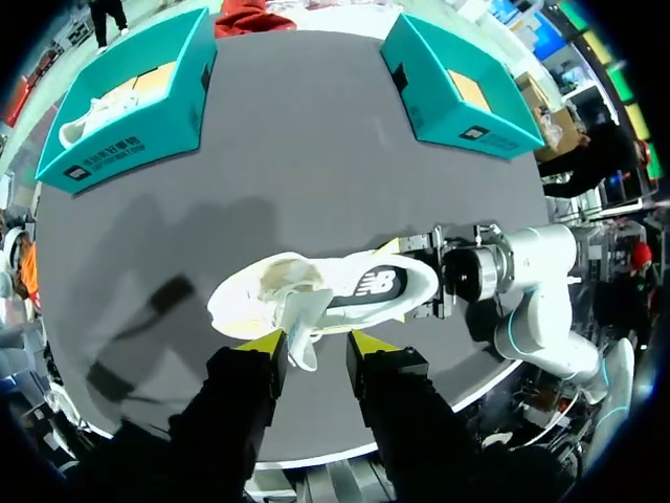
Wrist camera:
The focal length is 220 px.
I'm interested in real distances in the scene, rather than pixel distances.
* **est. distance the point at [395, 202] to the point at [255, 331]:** 288mm
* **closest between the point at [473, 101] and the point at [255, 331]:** The point at [255, 331]
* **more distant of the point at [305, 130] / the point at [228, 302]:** The point at [305, 130]
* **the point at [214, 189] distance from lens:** 300mm
